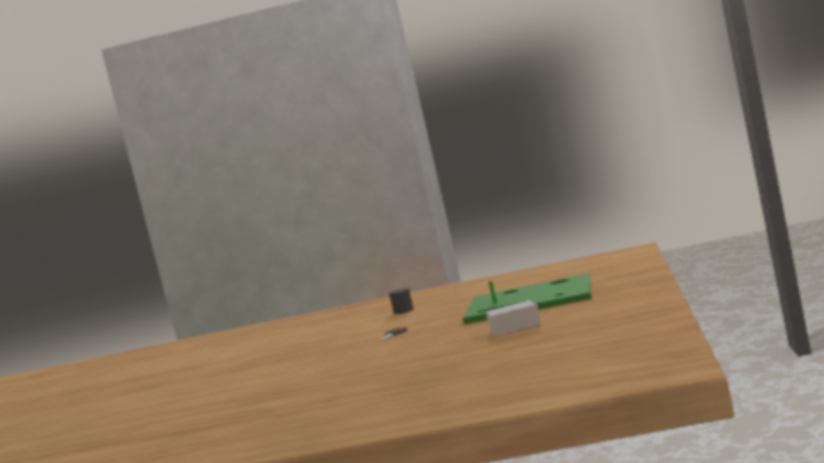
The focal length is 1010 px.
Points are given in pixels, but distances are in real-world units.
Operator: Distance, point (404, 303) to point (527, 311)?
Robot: 29 cm.
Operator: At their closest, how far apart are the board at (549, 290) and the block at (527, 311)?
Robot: 5 cm.
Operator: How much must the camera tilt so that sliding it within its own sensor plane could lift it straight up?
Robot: 5 deg.
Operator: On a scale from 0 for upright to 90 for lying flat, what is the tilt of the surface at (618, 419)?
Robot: 0 deg.
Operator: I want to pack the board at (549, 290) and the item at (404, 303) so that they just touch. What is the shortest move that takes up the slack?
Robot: 9 cm.
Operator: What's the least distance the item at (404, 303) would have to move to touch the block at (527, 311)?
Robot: 25 cm.
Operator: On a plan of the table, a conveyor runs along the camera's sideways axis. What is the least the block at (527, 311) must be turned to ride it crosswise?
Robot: 84 deg.
